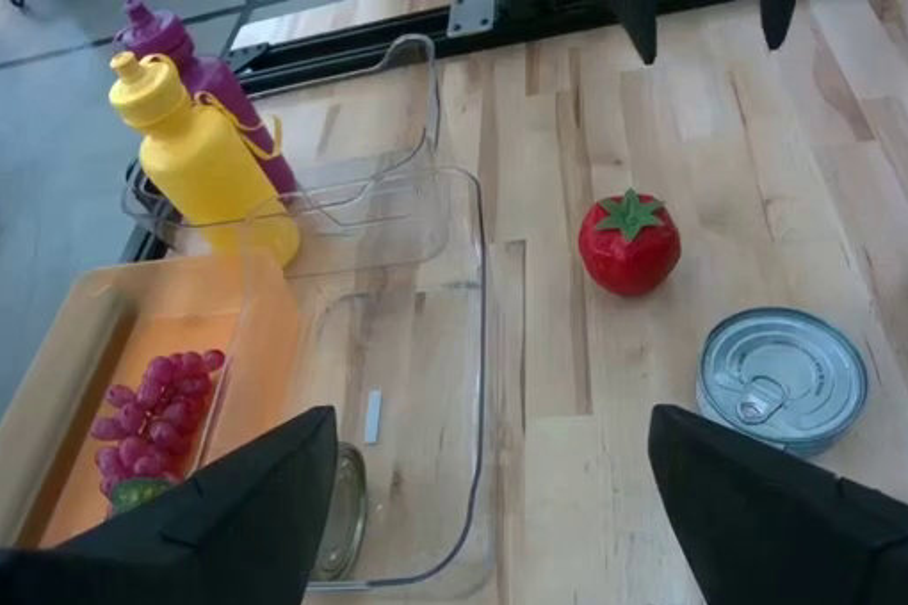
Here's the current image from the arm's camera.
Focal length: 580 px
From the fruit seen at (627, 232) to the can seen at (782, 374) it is 0.122 metres.
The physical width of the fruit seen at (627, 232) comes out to 0.060 metres.
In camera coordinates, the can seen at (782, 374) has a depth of 0.323 metres.
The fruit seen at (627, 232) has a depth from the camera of 0.367 metres.
